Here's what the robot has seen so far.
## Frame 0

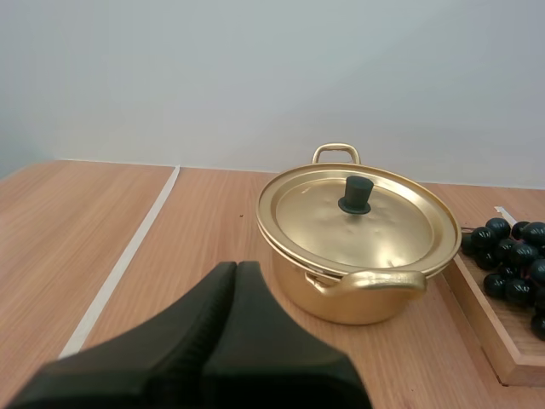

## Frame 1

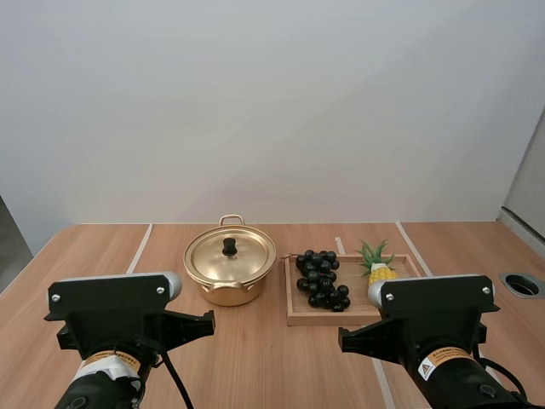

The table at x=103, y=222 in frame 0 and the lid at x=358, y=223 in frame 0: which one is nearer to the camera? the lid
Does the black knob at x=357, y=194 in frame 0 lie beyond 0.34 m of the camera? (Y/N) N
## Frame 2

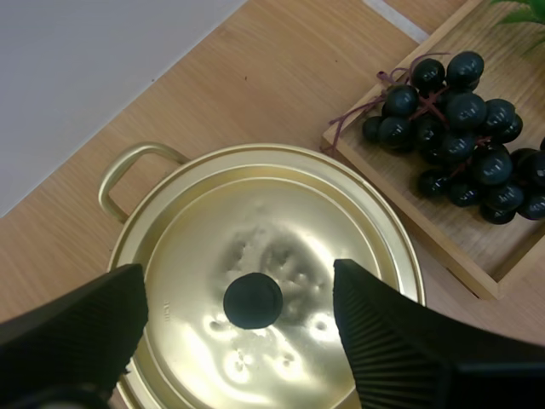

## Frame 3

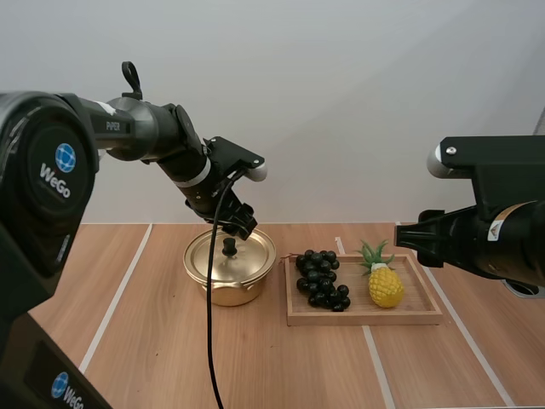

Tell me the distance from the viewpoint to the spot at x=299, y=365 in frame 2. roughly 0.167 m
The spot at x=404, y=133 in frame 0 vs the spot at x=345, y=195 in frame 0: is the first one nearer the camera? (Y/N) N
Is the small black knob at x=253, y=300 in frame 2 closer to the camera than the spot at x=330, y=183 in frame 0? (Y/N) Y
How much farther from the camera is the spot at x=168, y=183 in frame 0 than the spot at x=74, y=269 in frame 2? 0.196 m
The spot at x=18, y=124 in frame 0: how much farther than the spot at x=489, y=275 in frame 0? roughly 0.168 m
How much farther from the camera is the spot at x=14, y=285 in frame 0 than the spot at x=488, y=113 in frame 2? 0.095 m
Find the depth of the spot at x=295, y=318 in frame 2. roughly 0.169 m
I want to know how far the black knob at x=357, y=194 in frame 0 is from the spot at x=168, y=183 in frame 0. roughly 0.287 m
